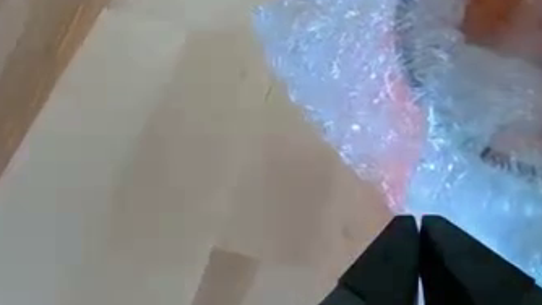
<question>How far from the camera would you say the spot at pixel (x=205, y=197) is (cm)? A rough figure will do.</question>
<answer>Around 22 cm.</answer>
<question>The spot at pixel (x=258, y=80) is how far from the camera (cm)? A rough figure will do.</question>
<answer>Around 25 cm.</answer>
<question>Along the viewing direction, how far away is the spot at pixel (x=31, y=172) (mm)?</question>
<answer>Around 236 mm.</answer>
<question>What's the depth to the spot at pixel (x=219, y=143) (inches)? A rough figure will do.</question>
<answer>Around 9 in.</answer>
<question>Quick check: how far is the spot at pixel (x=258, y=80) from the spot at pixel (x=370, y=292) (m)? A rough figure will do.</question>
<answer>Around 0.19 m.</answer>
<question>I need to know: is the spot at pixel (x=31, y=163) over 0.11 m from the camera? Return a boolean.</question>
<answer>True</answer>
